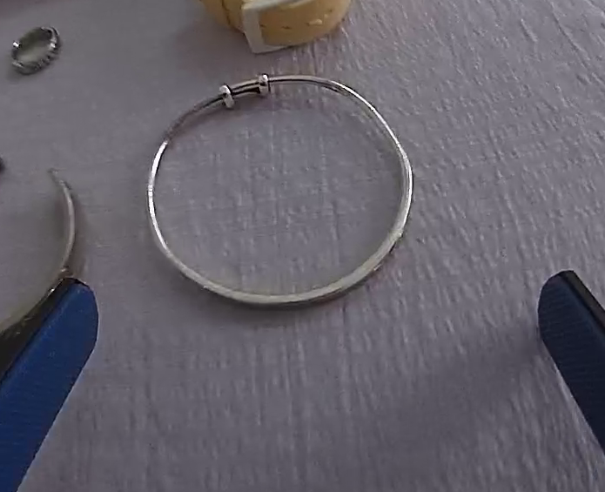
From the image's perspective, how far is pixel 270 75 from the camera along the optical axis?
0.16 metres

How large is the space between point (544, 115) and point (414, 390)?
86 mm

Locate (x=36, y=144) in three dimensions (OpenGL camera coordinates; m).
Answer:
(-0.088, 0.030, -0.159)

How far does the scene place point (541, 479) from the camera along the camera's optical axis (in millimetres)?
102

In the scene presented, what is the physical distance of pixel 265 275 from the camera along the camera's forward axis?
0.431 feet

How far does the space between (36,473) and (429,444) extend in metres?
0.09

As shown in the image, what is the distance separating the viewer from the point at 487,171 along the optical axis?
0.14 m

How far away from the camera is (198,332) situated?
0.416 feet

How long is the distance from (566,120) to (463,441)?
94mm

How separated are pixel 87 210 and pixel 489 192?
0.11 m

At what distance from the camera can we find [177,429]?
0.12 metres

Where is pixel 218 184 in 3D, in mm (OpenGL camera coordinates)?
(-23, 16, -144)

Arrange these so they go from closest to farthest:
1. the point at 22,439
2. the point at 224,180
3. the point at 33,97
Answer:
1. the point at 22,439
2. the point at 224,180
3. the point at 33,97

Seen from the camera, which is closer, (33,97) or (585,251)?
(585,251)

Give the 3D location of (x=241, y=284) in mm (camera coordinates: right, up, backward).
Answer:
(-15, -10, -131)

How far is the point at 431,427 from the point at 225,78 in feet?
0.39

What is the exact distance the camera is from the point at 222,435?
0.12m

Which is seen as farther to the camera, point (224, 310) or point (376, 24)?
point (376, 24)

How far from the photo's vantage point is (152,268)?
13.6 cm

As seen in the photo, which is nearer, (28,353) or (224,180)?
(28,353)

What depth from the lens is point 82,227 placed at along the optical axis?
14.4 cm

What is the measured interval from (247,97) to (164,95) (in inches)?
1.10

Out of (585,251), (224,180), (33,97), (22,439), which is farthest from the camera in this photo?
(33,97)
